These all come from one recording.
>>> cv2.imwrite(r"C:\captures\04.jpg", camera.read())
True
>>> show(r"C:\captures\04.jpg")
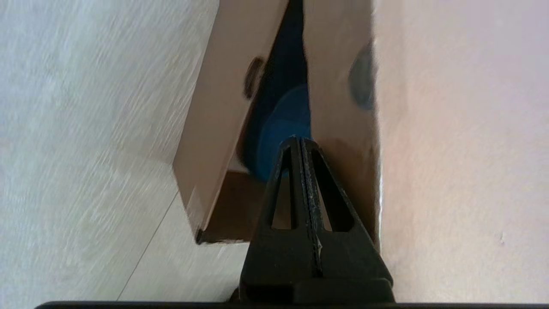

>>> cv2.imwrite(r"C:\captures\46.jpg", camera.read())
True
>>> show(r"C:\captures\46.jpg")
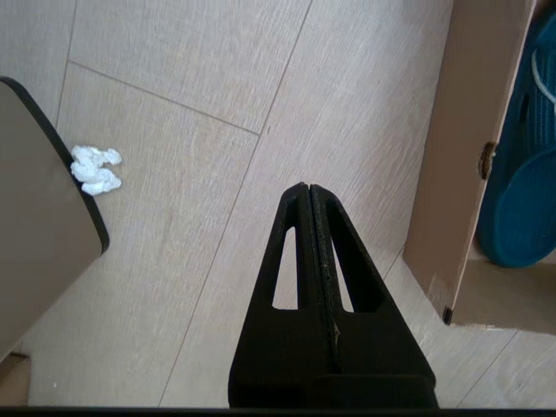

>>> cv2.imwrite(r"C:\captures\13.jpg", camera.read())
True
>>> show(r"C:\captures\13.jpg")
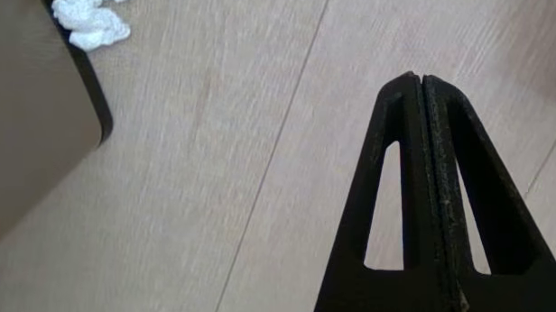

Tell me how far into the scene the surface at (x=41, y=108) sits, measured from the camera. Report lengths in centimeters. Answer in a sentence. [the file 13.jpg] The surface at (x=41, y=108) has a depth from the camera of 39.8 centimetres.
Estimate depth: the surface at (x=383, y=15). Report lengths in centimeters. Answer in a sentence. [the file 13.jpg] Looking through the camera, the surface at (x=383, y=15) is about 40.6 centimetres away.
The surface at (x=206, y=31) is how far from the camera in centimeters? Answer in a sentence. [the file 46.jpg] Looking through the camera, the surface at (x=206, y=31) is about 36.1 centimetres away.
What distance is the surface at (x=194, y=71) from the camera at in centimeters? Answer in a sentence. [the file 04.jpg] The surface at (x=194, y=71) has a depth from the camera of 29.3 centimetres.
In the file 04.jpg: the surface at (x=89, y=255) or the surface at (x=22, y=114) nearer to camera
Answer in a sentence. Looking at the surface at (x=89, y=255) and the surface at (x=22, y=114), the camera sits closer to the surface at (x=22, y=114).
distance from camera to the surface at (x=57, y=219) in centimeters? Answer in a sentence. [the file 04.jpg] Relative to the camera, the surface at (x=57, y=219) sits at a depth of 30.7 centimetres.
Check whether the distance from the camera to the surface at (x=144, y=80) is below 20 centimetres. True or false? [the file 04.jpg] false
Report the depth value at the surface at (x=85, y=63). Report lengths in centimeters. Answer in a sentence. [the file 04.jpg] Looking through the camera, the surface at (x=85, y=63) is about 24.6 centimetres away.
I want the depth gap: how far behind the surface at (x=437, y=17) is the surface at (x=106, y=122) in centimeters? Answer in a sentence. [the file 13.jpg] With the surface at (x=437, y=17) set to zero depth, the surface at (x=106, y=122) sits at 6.5 centimetres.
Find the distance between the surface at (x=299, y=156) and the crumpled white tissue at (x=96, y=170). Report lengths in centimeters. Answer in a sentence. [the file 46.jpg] The vector from the surface at (x=299, y=156) to the crumpled white tissue at (x=96, y=170) has a length of 21.6 centimetres.
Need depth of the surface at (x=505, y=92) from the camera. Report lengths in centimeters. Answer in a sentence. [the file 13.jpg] The surface at (x=505, y=92) appears at a camera distance of 41.7 centimetres.
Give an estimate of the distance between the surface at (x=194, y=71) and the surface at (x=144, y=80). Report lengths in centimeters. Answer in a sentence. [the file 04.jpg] From the surface at (x=194, y=71) to the surface at (x=144, y=80) it is 5.0 centimetres.
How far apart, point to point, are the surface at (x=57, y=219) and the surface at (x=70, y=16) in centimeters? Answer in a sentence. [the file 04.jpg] From the surface at (x=57, y=219) to the surface at (x=70, y=16) it is 21.4 centimetres.
